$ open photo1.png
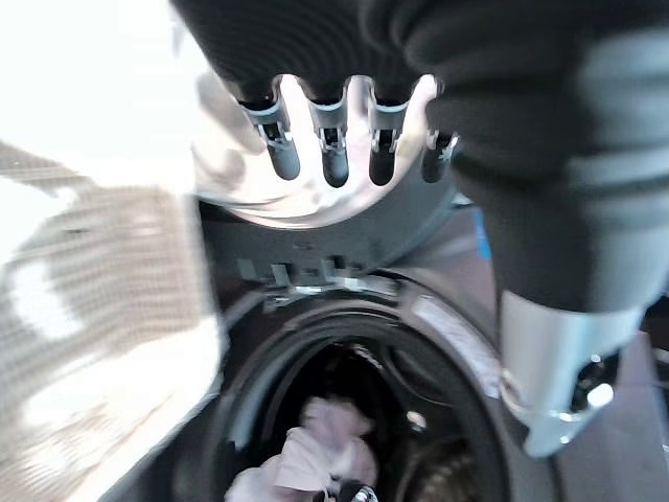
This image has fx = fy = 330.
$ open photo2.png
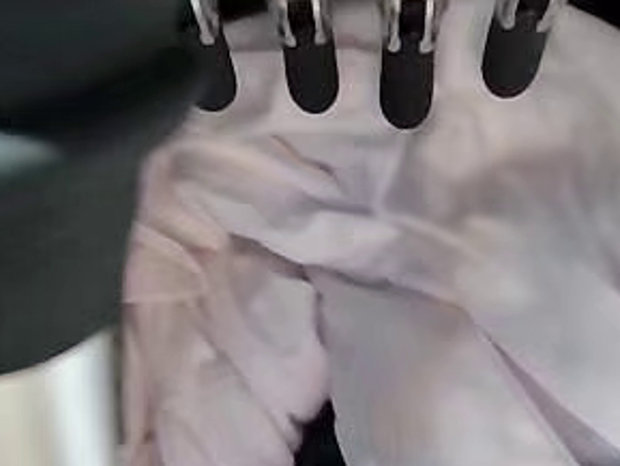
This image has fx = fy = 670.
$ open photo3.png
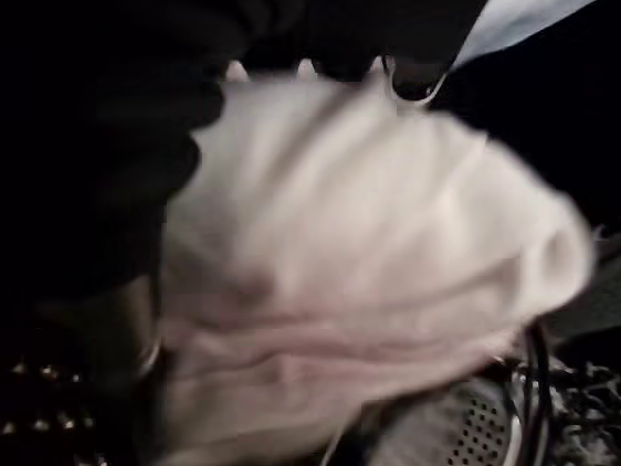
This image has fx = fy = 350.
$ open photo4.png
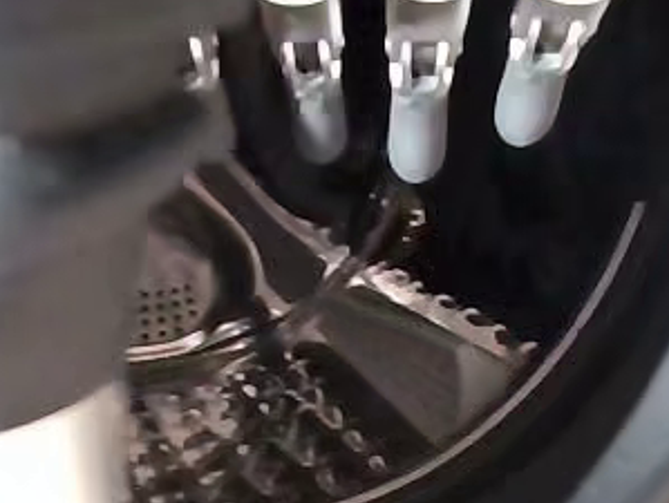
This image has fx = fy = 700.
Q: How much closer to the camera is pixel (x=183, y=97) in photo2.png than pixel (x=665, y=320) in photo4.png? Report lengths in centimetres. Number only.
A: 26.1
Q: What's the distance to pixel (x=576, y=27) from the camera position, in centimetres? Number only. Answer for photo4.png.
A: 13.6
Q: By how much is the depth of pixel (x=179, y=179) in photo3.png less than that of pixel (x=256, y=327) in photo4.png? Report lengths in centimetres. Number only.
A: 65.2
